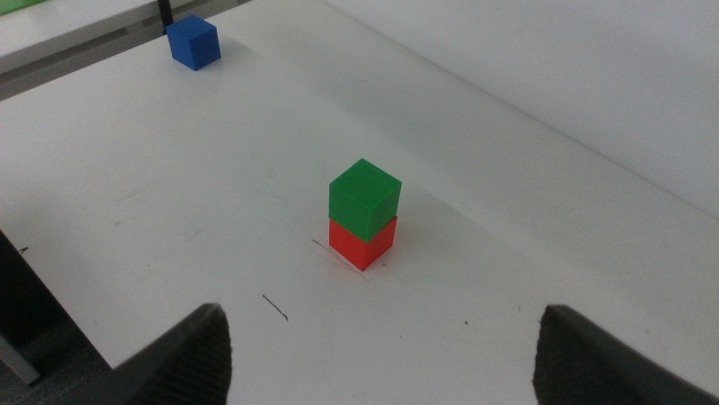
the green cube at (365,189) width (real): 3 inches
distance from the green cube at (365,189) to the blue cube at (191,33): 16 inches
